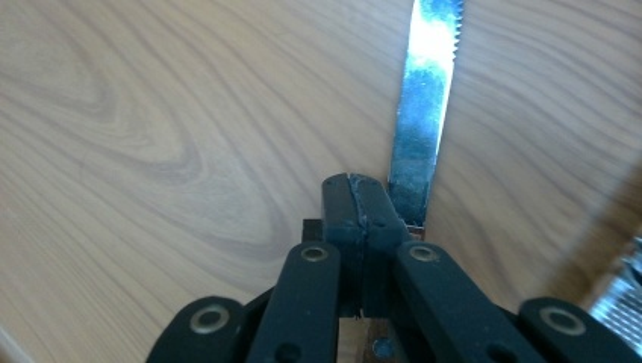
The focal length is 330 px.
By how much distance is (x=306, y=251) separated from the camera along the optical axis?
70 millimetres

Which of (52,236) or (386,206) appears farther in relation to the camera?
(52,236)

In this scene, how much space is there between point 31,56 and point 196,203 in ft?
0.35

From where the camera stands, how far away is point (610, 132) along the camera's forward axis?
3.78 inches

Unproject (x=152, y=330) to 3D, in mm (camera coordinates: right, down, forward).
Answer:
(-66, 59, 129)

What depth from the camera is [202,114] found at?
12.6 centimetres

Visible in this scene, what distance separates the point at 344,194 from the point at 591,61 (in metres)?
0.09

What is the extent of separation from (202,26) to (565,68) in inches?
4.97

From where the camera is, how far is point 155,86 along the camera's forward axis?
0.13m

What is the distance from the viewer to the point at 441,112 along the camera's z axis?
106 mm

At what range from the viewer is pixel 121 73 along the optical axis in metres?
0.14

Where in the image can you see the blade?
[423, 97]

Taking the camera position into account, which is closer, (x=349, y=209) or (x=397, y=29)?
(x=349, y=209)

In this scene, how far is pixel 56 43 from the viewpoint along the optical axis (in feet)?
0.47

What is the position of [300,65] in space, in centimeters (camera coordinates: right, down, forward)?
(-0.7, -4.1, 11.8)

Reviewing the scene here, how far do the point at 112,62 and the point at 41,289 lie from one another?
0.10 m

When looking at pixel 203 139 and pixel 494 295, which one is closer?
pixel 494 295

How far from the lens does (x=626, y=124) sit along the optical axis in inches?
3.74
